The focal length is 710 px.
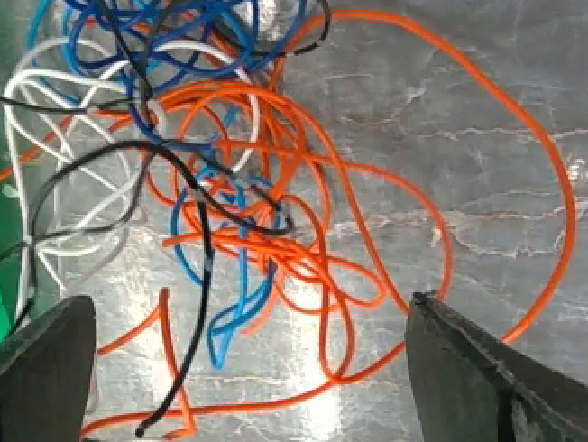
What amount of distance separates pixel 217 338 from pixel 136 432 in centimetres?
7.2

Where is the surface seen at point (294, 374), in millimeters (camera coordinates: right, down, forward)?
(0, 59, 271)

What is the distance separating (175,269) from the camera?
0.845 feet

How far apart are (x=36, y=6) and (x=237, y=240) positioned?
94 mm

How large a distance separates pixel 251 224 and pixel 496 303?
80mm

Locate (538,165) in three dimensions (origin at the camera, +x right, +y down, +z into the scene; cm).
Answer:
(6.5, -1.5, 19.1)

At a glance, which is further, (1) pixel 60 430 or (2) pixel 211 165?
(2) pixel 211 165

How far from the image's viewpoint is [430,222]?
21.2cm

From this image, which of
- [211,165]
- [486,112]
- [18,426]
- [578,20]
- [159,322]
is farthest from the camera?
[159,322]

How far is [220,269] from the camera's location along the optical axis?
24.9 cm

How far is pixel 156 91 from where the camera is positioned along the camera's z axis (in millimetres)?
205

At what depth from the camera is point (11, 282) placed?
285 mm

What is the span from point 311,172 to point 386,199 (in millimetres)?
24

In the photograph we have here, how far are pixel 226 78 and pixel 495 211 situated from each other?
0.085 metres

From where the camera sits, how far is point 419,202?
0.685 feet

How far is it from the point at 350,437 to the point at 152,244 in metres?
0.112

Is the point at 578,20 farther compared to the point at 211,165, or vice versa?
the point at 211,165

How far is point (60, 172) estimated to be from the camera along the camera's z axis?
0.806 feet

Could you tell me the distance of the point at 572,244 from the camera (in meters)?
0.201

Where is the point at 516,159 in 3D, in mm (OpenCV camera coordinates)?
(59, -16, 192)

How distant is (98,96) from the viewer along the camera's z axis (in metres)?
0.220

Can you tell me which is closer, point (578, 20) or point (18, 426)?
point (18, 426)

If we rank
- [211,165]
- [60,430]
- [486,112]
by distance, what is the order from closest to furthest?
[60,430] < [486,112] < [211,165]
